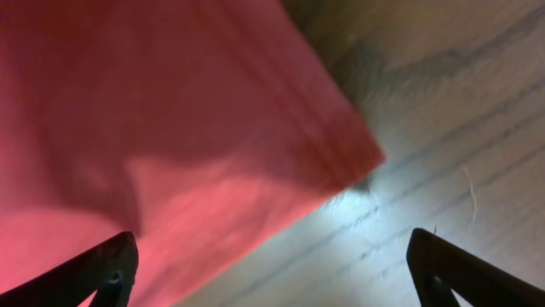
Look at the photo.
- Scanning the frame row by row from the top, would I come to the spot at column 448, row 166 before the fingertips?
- Yes.
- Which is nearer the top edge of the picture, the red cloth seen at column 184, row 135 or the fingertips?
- The red cloth seen at column 184, row 135.
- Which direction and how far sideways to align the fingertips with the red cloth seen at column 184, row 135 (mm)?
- 30 mm to the left.
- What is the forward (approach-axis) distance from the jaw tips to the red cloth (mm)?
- About 18 mm.
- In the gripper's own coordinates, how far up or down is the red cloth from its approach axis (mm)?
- 37 mm up.
